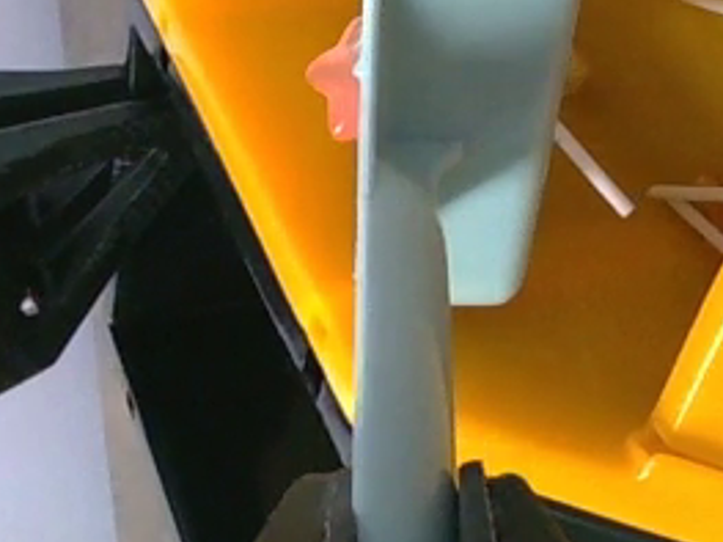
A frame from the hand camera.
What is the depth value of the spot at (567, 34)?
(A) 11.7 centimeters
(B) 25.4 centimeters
(A)

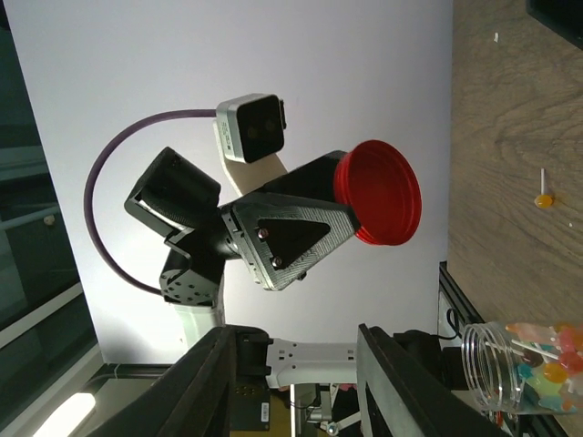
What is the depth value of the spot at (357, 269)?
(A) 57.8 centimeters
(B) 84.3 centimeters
(B)

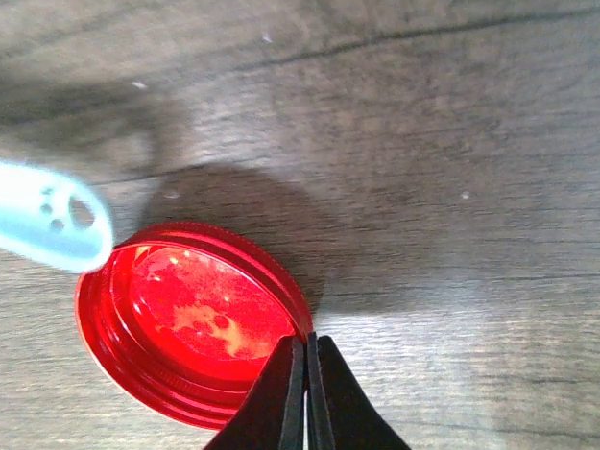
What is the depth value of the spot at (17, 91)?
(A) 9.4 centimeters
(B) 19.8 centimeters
(A)

